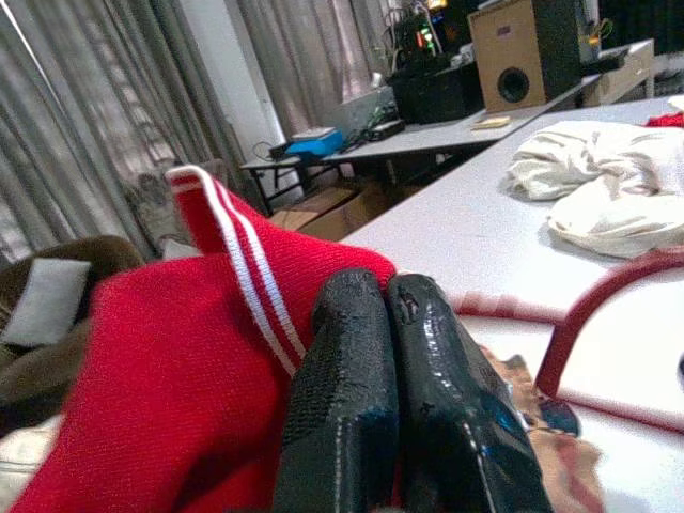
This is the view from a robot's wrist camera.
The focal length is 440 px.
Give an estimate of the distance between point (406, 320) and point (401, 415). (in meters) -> 0.017 m
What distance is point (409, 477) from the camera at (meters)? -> 0.062 m
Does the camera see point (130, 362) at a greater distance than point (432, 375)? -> Yes
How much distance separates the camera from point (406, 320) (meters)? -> 0.075 m
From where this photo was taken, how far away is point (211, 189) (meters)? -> 0.110 m
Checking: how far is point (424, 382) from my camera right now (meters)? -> 0.062 m
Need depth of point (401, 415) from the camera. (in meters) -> 0.063 m
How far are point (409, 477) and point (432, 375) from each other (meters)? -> 0.015 m
